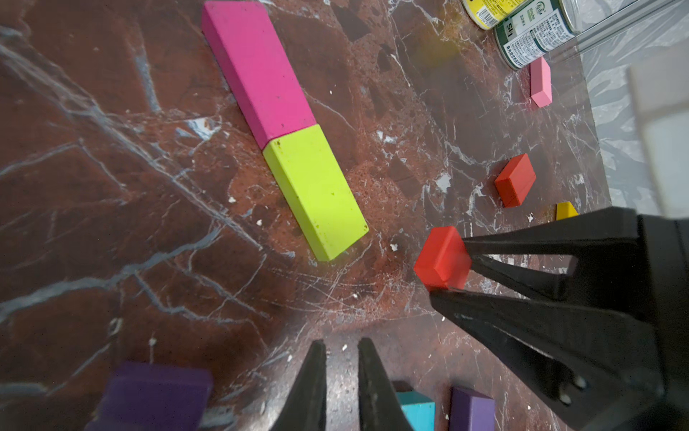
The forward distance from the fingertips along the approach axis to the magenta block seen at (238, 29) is 7.0 cm.
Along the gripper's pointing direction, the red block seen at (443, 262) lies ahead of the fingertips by 4.2 cm.
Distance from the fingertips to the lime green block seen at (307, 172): 7.4 cm.
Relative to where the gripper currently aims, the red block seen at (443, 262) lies 5.4 cm to the right and 0.9 cm up.
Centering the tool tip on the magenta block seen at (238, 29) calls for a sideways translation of 4.7 cm to the left.
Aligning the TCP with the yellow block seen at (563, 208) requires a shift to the right.
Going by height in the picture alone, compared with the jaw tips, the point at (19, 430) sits lower.
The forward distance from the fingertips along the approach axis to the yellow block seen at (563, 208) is 22.5 cm.
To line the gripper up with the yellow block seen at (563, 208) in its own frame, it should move 29.3 cm to the right and 4.9 cm down.
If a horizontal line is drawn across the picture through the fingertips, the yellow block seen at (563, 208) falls above it.
